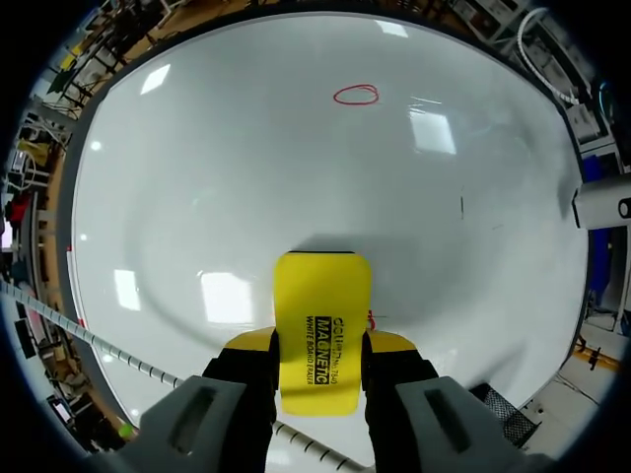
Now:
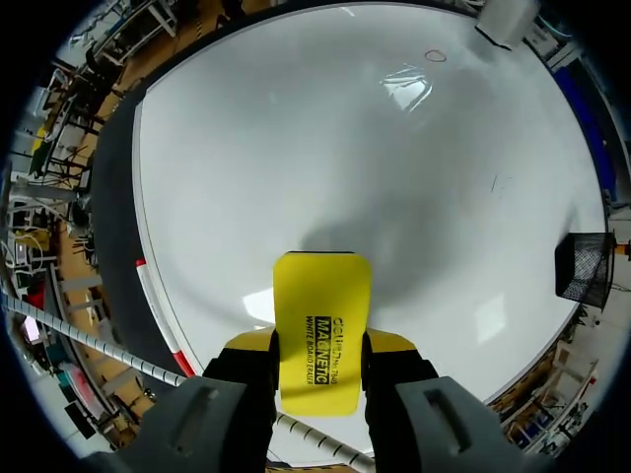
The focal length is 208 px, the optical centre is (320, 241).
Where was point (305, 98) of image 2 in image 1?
[156, 157]
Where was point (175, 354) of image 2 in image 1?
[80, 320]
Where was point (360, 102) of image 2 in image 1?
[189, 173]
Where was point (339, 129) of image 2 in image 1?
[161, 204]
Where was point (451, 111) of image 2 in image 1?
[305, 197]
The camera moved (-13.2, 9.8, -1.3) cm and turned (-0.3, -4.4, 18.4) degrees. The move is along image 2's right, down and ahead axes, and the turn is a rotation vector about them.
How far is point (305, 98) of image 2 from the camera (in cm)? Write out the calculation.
In image 1: (156, 157)
Lens distortion: too large to triangulate
Depth ≈ 14.9 cm
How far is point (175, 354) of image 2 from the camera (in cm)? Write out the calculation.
In image 1: (80, 320)
Lens distortion: too large to triangulate
Depth ≈ 15.8 cm
